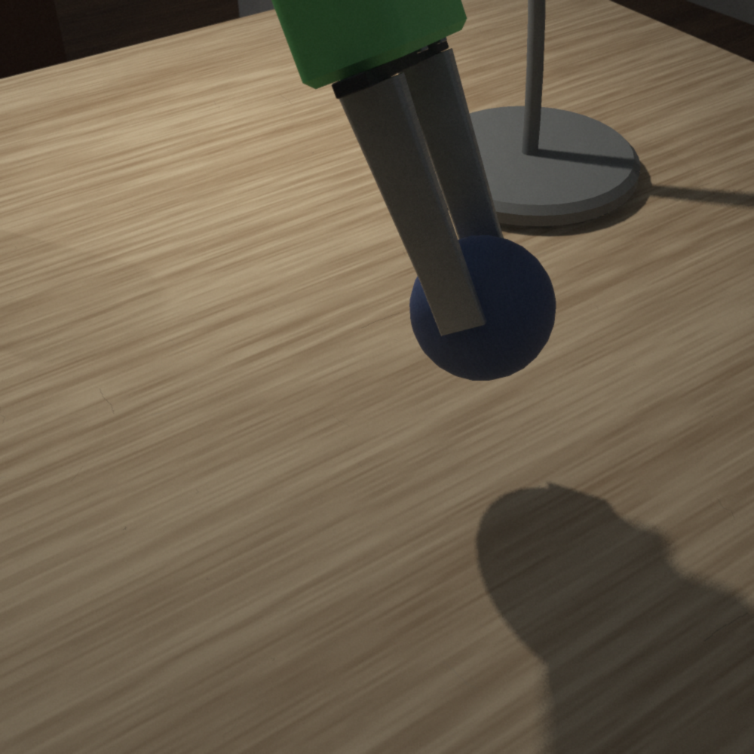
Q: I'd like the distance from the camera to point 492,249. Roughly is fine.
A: About 457 millimeters.
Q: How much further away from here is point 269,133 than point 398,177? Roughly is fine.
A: About 379 millimeters.
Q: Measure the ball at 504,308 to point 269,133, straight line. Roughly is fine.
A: About 408 millimeters.
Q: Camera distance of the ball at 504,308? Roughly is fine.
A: About 447 millimeters.
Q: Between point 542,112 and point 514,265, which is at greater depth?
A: Point 542,112.
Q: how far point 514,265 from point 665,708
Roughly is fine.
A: About 193 millimeters.
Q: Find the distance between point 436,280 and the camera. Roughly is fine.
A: About 438 millimeters.
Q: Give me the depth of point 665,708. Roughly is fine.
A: About 417 millimeters.
